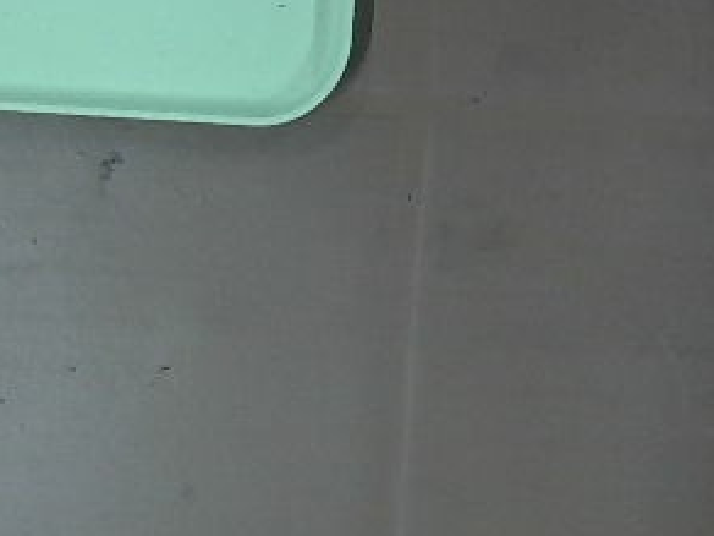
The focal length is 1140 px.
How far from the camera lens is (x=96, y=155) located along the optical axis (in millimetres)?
442

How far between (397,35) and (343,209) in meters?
0.069

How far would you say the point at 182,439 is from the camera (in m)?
0.457

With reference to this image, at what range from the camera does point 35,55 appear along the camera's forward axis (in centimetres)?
43.6

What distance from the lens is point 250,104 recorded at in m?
0.438

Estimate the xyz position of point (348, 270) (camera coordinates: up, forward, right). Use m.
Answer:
(-0.001, 0.448, -0.003)

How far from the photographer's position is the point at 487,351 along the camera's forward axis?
45.2cm

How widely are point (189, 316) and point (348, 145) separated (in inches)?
3.63

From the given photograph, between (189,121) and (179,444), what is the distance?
5.08 inches

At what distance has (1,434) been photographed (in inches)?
17.99

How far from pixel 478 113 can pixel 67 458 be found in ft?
0.702

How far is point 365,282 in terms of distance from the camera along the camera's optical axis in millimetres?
448

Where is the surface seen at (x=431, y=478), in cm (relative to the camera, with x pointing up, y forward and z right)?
(-8.5, 45.9, 3.0)

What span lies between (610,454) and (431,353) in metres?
0.084

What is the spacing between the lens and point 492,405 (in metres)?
0.455

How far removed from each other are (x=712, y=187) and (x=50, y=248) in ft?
0.852

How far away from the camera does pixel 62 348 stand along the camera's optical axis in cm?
45.2

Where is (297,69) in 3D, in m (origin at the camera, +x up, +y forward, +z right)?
(0.075, 0.436, -0.023)
